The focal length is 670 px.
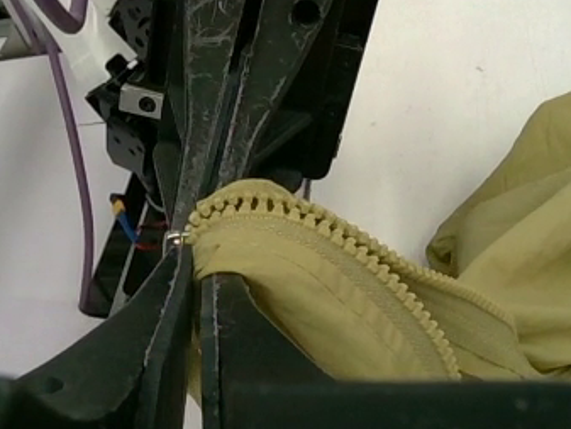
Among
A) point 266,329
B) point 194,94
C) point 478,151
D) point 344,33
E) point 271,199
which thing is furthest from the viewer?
point 478,151

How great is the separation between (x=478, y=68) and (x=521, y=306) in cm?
31.2

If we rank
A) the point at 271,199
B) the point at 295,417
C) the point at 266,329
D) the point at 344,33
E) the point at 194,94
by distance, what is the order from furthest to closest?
1. the point at 344,33
2. the point at 194,94
3. the point at 271,199
4. the point at 266,329
5. the point at 295,417

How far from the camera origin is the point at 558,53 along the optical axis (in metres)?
0.565

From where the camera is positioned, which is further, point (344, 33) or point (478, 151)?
point (478, 151)

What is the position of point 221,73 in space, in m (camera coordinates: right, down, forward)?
(-0.018, -0.038, 0.178)

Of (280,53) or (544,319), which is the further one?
(544,319)

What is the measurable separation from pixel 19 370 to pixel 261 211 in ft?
1.277

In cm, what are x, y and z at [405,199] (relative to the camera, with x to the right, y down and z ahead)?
(8.7, -1.2, 49.5)

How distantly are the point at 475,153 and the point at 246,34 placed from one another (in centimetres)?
35.8

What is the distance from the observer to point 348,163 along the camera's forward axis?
53.3 centimetres

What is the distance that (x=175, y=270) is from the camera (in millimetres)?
125

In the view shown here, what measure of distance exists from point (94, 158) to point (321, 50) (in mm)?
452

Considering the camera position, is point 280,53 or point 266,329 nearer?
point 266,329

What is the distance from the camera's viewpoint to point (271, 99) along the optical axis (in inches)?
7.00

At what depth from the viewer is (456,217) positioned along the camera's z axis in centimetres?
42.1

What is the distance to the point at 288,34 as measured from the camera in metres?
0.181

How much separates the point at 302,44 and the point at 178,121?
0.045m

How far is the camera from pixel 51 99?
27.49 inches

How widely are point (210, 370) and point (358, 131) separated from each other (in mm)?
485

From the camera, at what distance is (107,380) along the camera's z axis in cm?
7.5

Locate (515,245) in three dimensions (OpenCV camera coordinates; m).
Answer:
(0.115, 0.015, 0.345)

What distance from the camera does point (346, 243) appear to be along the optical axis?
14.6 cm
